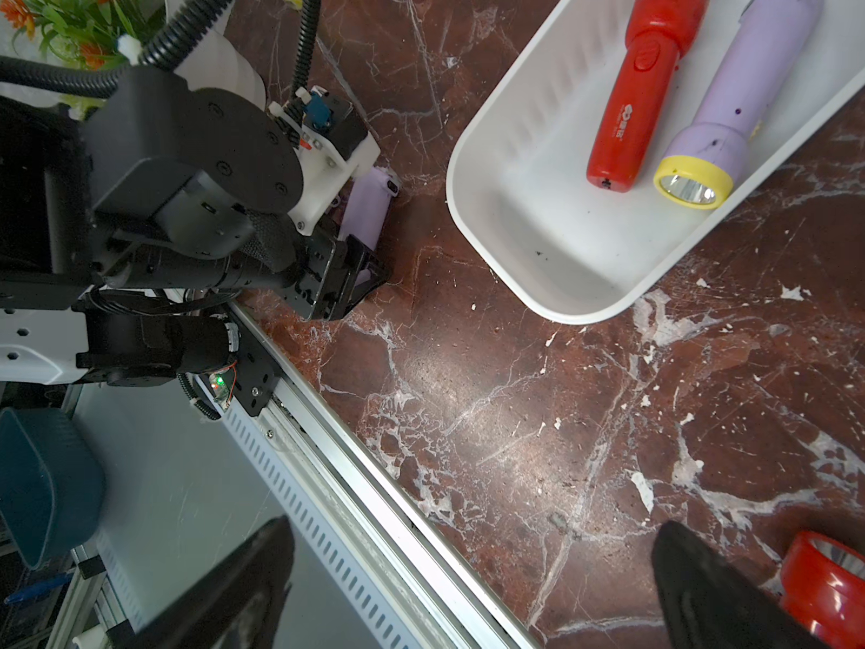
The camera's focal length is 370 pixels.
**From the camera's view, which way, left or right, would the lavender flashlight located at 699,172 need to slide to meet the gripper?**
left

**Suppose the arm on whichever side of the frame is closer handles the lavender flashlight located at 699,172. Is that the right-side arm?**
yes

**Should the camera pan left to bring the red flashlight located at 663,21 to the centre of the shot?**
no

